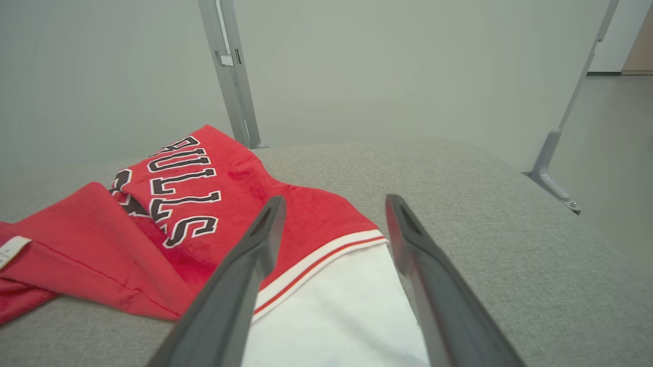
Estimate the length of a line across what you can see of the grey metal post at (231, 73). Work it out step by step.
Physical size ~ 7.7 cm
Edge pixels: (217, 76), (246, 70)
Apparent size = sqrt((246 - 217)**2 + (76 - 70)**2) = 30 px
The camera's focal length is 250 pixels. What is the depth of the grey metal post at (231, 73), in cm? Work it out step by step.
Distance from the camera = focal length * physical size / apparent size = 250 * 7.7 / 30 = 64.2 cm
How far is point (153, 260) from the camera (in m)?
0.20
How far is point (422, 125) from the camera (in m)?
0.77
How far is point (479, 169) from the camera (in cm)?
36.3
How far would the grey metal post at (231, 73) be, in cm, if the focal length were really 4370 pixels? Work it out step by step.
Distance from the camera = focal length * physical size / apparent size = 4370 * 7.7 / 30 = 1121.6 cm
